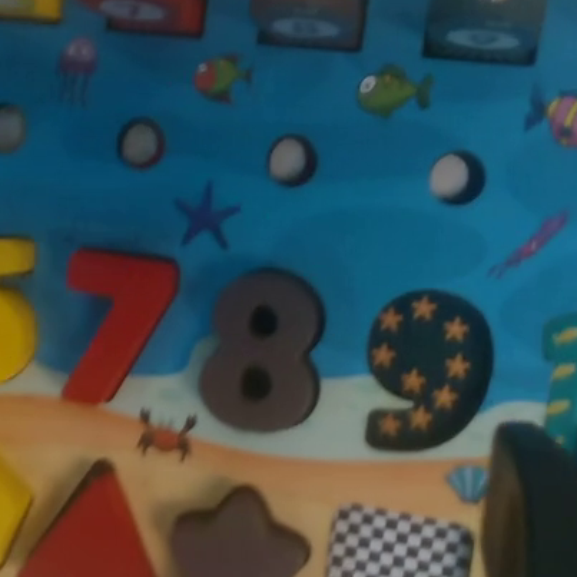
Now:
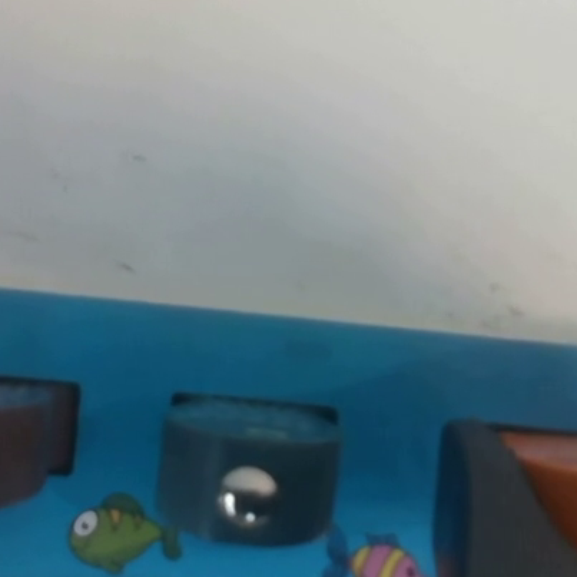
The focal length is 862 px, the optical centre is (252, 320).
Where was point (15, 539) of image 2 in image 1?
[321, 95]
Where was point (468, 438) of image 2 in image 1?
on the gripper
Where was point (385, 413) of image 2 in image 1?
out of view
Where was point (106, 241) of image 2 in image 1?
out of view
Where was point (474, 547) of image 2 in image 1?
on the gripper
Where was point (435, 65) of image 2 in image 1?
out of view
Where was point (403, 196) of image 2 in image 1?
out of view
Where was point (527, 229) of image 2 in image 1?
out of view
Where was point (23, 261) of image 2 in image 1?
out of view
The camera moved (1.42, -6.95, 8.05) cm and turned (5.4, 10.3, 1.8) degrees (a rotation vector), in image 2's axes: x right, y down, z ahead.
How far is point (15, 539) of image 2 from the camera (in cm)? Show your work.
Same point in image 1: (321, 95)
Lens distortion: small
With the camera's turn undone = (321, 95) rotated by (-5.4, -10.3, -1.8) degrees = (160, 180)
Disparity in y = 180 - 539 = -359 px
Pixels from centre = 180 - 320 = -140 px
Depth = (focal length · move down - pixels from centre · move ahead) / disparity = (862 · (-6.95) - (-140) · 8.05) / (-359) = (-5990.9 - (-1127)) / (-359) = -4863.9 / (-359) = 13.5 cm
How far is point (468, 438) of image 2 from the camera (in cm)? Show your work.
Same point in image 1: it moves with the camera, so can't triangulate
Depth by eye ≈ 10.7 cm
